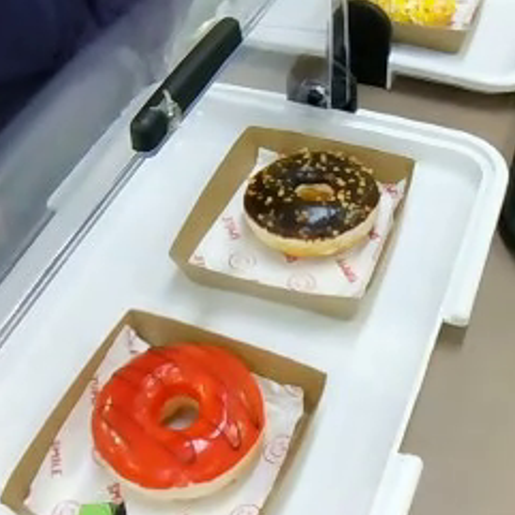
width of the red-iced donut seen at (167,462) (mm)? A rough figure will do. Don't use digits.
Ninety-four millimetres.
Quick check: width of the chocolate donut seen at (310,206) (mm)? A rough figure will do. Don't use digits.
Ninety-three millimetres.
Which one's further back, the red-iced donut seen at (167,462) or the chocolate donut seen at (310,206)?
The chocolate donut.
